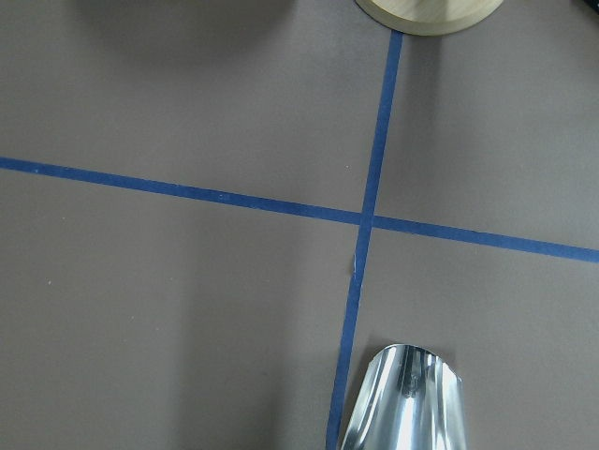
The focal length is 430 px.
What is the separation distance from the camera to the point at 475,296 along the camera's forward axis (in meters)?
0.348

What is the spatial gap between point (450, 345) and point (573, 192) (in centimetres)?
15.7

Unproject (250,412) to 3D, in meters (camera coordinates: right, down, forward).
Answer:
(-0.041, 0.156, 0.357)

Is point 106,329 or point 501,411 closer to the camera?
point 501,411

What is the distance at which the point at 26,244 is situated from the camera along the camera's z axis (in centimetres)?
37.4

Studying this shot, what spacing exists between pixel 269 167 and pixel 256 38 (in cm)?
11.0

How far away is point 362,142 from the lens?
1.173 feet

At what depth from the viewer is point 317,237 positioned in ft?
1.173

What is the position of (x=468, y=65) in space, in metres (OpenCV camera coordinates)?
(0.137, -0.130, 0.354)

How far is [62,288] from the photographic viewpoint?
371mm

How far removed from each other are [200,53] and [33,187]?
0.610ft

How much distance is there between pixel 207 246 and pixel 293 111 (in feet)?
0.440

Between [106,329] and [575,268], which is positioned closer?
[575,268]

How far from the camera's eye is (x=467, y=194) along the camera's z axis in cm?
35.1

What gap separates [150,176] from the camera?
0.369 m

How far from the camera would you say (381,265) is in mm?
354

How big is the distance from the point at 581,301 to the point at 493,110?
168 millimetres

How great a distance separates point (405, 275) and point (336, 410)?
0.123 meters

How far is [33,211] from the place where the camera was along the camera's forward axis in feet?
1.229

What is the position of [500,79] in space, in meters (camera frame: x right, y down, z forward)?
(0.163, -0.118, 0.352)
